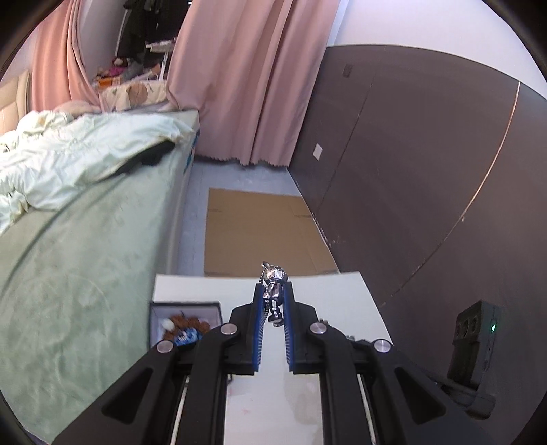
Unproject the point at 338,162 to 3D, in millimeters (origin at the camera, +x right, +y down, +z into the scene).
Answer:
(380, -426, 1143)

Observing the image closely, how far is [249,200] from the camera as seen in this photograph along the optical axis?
138.6 centimetres

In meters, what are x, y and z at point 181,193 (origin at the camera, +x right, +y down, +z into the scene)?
(-0.407, -0.182, 0.855)

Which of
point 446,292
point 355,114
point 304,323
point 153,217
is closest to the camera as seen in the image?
point 304,323

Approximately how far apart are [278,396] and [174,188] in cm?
65.3

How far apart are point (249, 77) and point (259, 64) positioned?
0.123 meters

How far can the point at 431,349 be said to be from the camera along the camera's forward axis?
1.667ft

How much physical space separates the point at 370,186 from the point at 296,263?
540mm

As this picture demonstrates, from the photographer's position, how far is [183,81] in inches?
40.09

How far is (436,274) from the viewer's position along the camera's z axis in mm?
556

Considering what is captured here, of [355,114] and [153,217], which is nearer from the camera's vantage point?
[153,217]

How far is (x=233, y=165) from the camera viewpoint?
171.3 cm

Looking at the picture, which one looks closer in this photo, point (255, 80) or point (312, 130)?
point (255, 80)

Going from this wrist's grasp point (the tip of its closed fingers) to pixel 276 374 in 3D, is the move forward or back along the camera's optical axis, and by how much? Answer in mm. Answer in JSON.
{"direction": "forward", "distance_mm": 146}

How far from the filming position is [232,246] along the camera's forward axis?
105.9 cm

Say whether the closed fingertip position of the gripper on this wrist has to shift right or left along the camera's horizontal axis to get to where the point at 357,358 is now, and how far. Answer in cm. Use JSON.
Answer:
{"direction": "right", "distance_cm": 3.0}

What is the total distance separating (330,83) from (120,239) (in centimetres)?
151.5

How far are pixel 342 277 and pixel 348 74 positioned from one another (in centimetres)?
124.2

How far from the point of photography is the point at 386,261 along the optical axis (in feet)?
2.621

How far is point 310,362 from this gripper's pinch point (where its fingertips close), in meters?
0.070

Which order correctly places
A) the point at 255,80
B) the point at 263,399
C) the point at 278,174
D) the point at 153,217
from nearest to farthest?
the point at 263,399, the point at 153,217, the point at 255,80, the point at 278,174

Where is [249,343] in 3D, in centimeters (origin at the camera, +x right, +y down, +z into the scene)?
(-0.9, 4.2, 7.3)

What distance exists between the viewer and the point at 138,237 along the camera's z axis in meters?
0.399

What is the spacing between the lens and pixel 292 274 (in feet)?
3.358

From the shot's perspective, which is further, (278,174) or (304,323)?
(278,174)

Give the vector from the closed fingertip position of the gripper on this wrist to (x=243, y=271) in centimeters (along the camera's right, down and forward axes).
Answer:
(-14.0, 13.8, 83.1)

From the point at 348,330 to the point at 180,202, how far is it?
786 mm
